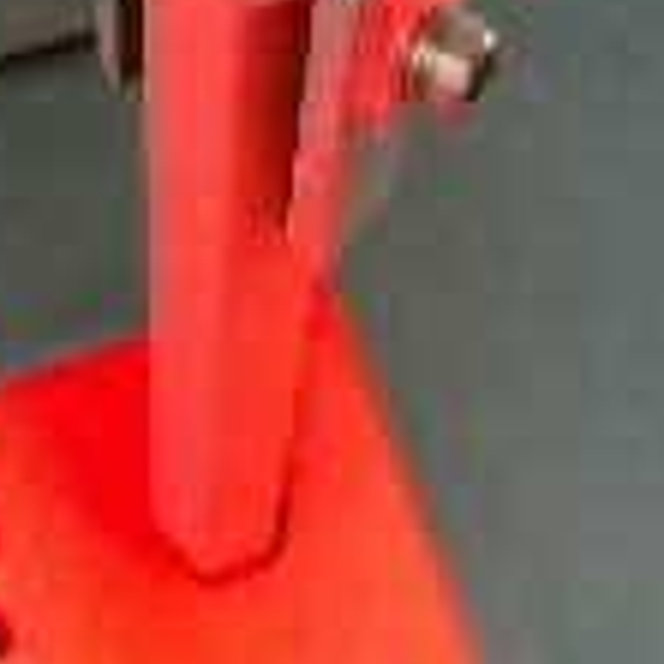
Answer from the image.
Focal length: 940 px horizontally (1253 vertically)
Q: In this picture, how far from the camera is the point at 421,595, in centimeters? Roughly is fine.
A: Around 23 cm
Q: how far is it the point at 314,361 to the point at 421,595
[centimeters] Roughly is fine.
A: Around 5 cm
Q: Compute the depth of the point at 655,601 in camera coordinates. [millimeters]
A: Around 291 mm
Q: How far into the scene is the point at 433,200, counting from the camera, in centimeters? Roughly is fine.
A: Around 35 cm
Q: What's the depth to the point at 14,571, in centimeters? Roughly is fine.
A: Around 21 cm
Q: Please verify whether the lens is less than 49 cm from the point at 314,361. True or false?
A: True
